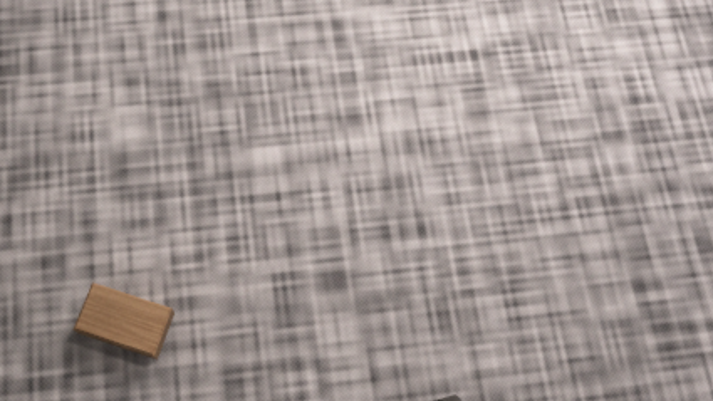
Find the real distance, not the image one, between the block at (124, 321) and the surface at (178, 312). Answer in a sentence. -> The block at (124, 321) and the surface at (178, 312) sit about 3.4 cm from each other.
From the camera, how far is the surface at (145, 368)? Answer in a sentence. -> The estimated depth of the surface at (145, 368) from the camera is 41.9 cm.
I need to know which is nearer the camera, the surface at (510, 193) or the block at (124, 321). Answer in a sentence. -> Looking at the surface at (510, 193) and the block at (124, 321), what sits nearer the lens is the block at (124, 321).
Measure how far the surface at (145, 368) and the surface at (403, 331) are from each other. Answer in a sentence. -> The 3D distance between the surface at (145, 368) and the surface at (403, 331) comes to 15.0 cm.
Determine the distance from the surface at (74, 205) to the surface at (510, 193). Answer in a sentence. -> In the real scene, the surface at (74, 205) and the surface at (510, 193) are separated by 26.8 cm, point to point.
So how far away from us is the surface at (257, 24) in this picture? Answer in a sentence. -> From where the picture was taken, the surface at (257, 24) is about 49.5 cm away.
Camera-to-surface at (296, 343) range? Answer in a sentence. -> The distance between the camera and the surface at (296, 343) comes out to 43.5 cm.
